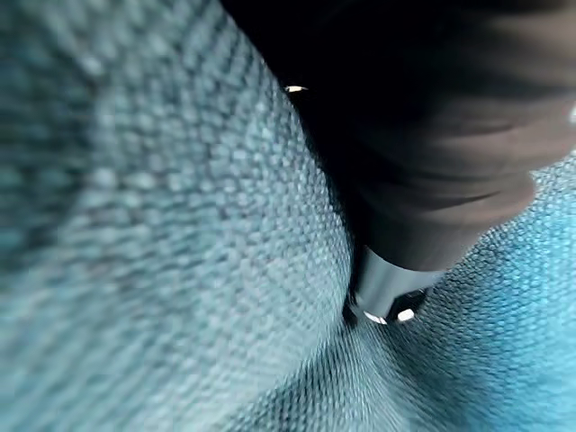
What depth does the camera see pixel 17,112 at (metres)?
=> Looks like 0.033 metres.
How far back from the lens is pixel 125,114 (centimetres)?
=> I'd estimate 3.7 centimetres.
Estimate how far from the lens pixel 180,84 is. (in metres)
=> I'd estimate 0.042 metres.
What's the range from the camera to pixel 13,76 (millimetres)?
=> Approximately 32 millimetres.
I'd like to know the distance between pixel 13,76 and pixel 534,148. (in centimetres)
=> Approximately 8.1 centimetres.
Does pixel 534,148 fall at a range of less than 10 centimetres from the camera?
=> yes
